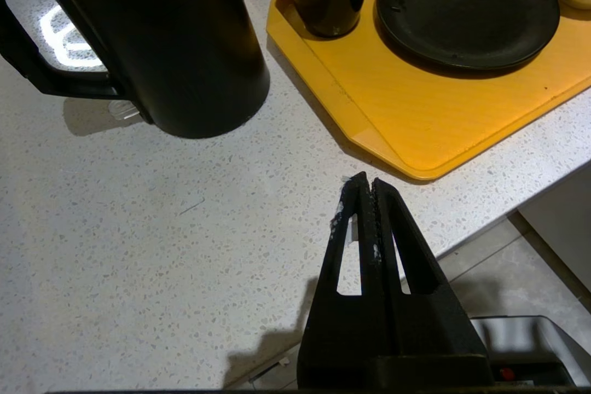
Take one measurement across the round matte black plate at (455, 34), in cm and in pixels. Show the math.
Actual size ~ 17.9 cm
Opposite edges: (387, 34), (554, 34)
Apparent size = 554 - 387 = 167 px
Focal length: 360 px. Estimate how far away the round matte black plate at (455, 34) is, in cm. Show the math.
Distance from the camera = focal length * actual size / apparent size = 360 * 17.9 / 167 = 38.6 cm
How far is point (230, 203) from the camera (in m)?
0.32
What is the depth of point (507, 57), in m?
0.37
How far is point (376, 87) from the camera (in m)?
0.37
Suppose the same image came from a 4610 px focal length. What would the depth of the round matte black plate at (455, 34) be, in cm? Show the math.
Distance from the camera = focal length * actual size / apparent size = 4610 * 17.9 / 167 = 494.1 cm
